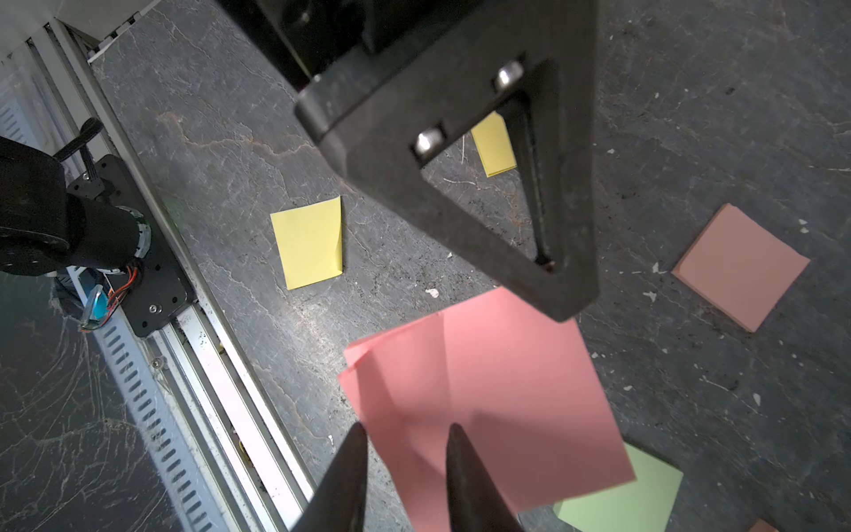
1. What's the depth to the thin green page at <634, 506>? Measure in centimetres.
24.8
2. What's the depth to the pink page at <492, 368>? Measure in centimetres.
9.6
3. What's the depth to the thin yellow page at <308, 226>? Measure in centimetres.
30.8
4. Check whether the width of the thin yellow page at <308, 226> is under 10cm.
Yes.
